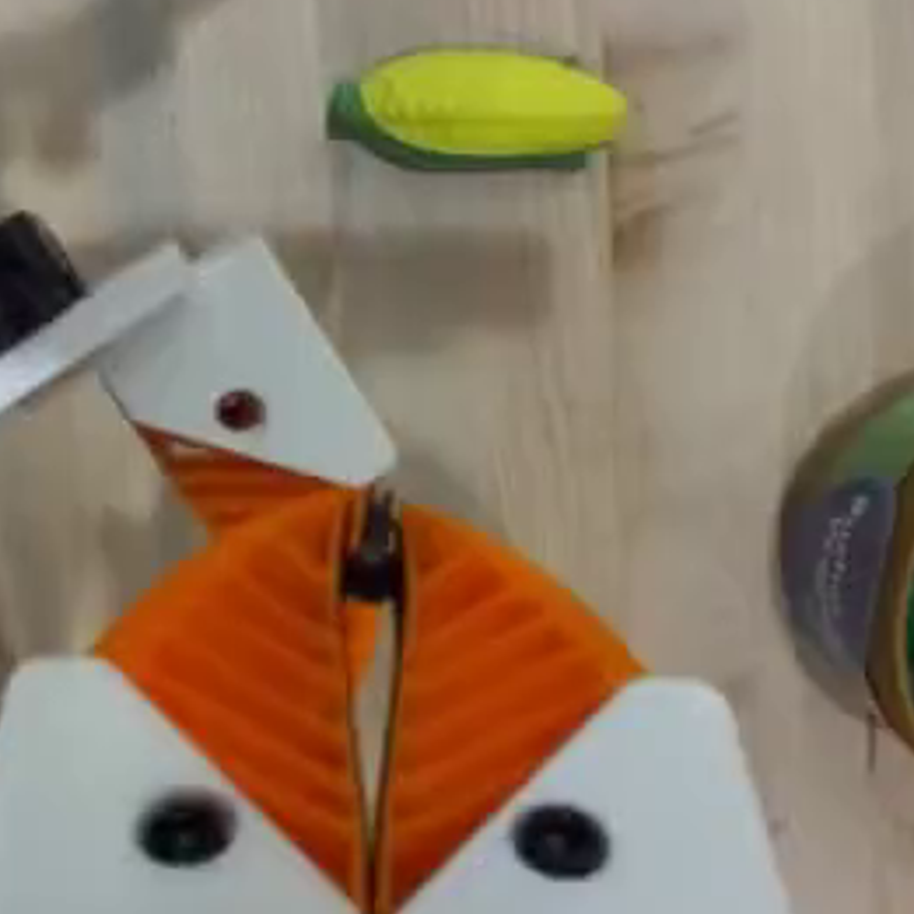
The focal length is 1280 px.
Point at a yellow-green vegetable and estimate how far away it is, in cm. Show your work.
Location: (485, 103)
Opposite edges: (327, 110), (625, 110)
Apparent size = 625 - 327 = 298 px
Real size ≈ 9.2 cm
Depth = focal length · real size / apparent size = 1280 · 9.2 / 298 = 39.5 cm
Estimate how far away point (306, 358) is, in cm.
24.4
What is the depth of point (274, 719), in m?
0.161
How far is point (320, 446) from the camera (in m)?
0.249
